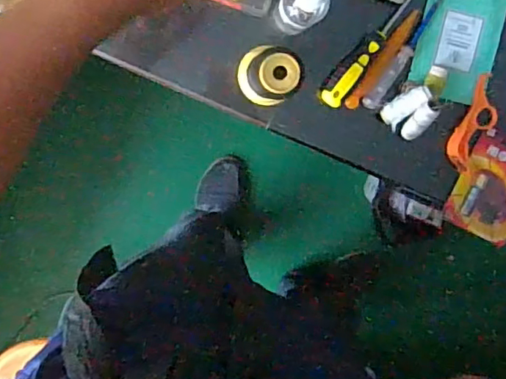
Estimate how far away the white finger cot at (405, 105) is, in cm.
56.3
